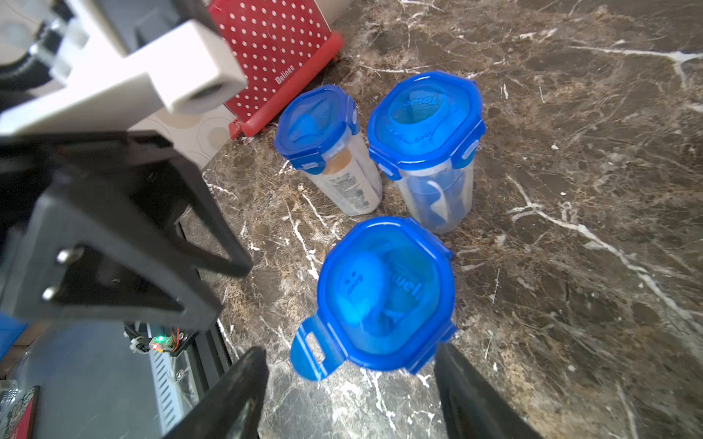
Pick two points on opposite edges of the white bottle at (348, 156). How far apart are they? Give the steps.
Real size ~ 14.9 cm
Edge pixels: (289, 103), (382, 186)
Size in pixels = sqrt((382 - 289)**2 + (186 - 103)**2) = 125 px
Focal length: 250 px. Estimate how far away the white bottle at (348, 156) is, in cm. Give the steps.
Distance from the camera = focal length * real size / size in pixels = 250 * 14.9 / 125 = 29.8 cm
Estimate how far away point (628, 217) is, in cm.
22.9
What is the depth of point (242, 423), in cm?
8.0
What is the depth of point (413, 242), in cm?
15.4
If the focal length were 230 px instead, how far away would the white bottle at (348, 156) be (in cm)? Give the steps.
Distance from the camera = focal length * real size / size in pixels = 230 * 14.9 / 125 = 27.4 cm
